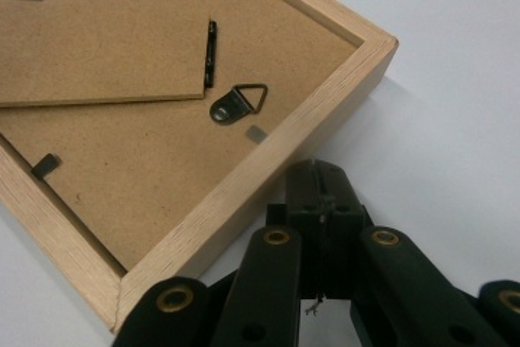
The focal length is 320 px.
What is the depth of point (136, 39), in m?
0.117
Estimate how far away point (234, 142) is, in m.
0.097
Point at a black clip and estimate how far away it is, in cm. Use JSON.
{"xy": [231, 106], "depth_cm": 10.1}
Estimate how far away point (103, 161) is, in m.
0.097
